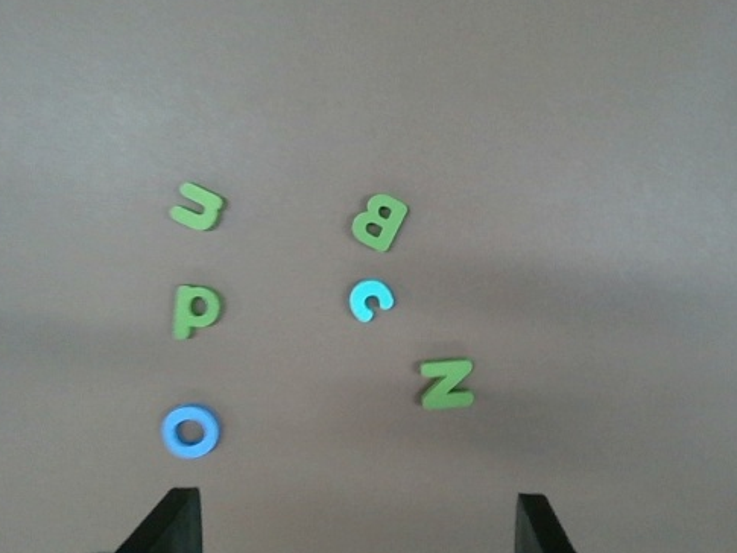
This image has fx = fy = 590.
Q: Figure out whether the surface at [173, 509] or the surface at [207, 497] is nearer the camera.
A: surface at [173, 509]
